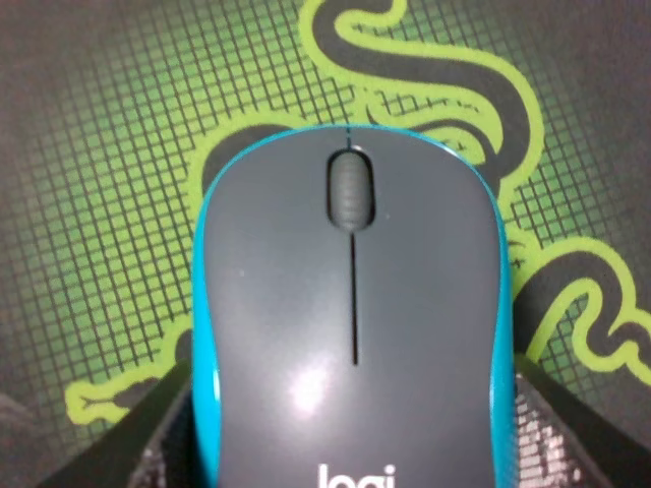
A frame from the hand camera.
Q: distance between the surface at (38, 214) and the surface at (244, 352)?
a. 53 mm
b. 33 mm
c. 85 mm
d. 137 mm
c
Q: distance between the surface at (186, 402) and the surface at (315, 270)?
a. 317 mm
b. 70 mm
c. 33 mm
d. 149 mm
c
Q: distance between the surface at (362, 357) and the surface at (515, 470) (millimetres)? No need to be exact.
31 mm
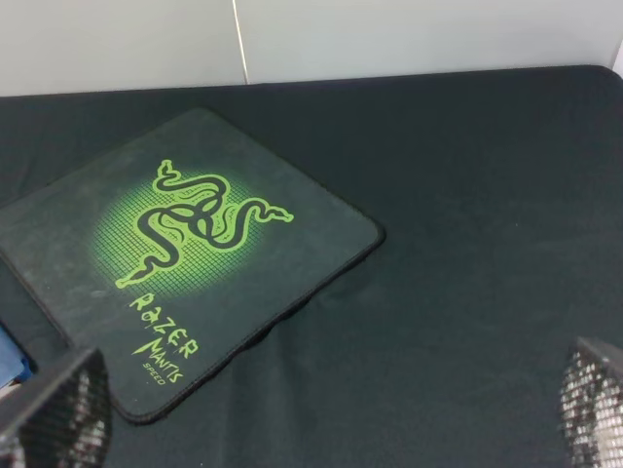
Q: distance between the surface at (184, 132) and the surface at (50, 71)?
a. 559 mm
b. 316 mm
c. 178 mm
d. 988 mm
c
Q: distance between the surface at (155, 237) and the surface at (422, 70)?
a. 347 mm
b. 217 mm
a
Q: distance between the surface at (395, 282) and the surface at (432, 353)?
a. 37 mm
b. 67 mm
b
